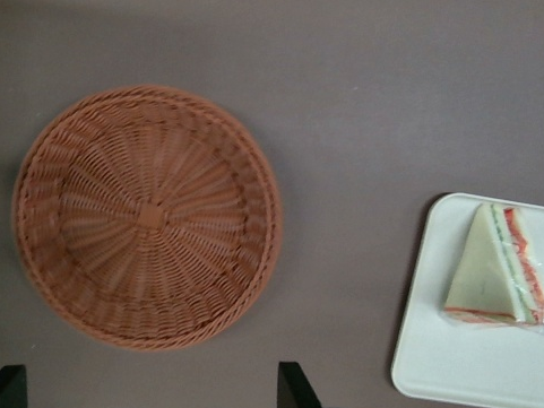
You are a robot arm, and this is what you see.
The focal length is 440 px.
How wide does the basket weave measure?
A: 292 millimeters
B: 568 millimeters
-> A: 292 millimeters
